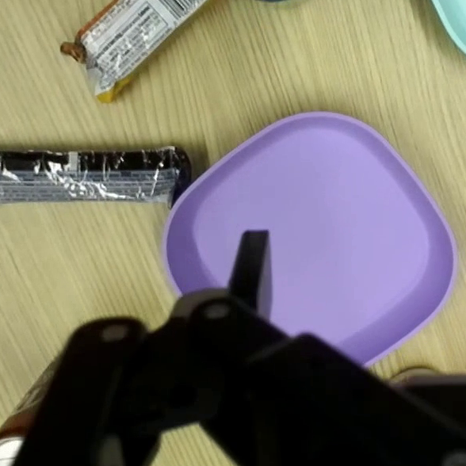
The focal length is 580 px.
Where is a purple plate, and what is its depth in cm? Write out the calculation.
Pixel: (315, 182)
Opposite edges: (198, 179), (453, 278)
Span in the image = √((453 - 198)² + (278 - 179)²) = 274 px
Physical span ≈ 19.2 cm
Distance = focal length × physical span / span in the image = 580 × 19.2 / 274 = 40.6 cm
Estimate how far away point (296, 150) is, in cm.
40.9
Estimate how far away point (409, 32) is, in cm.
39.6
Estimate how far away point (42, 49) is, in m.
0.39
